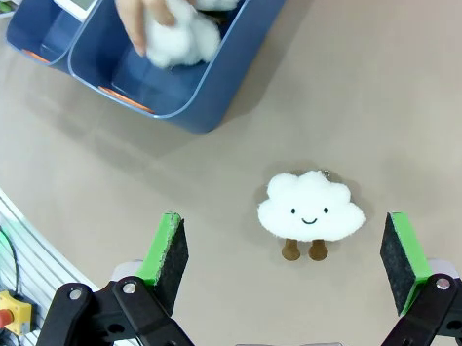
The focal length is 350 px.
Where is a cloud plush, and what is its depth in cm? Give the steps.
Location: (308, 208)
Endpoints: (258, 208), (354, 205)
Apparent span = √((354 − 258)² + (208 − 205)²) = 96 px
Real span ≈ 9.7 cm
Distance from the camera = focal length × real span ÷ apparent span = 350 × 9.7 ÷ 96 = 35.4 cm
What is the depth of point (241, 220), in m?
0.387
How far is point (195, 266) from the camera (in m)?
0.386
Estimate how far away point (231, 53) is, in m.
0.361
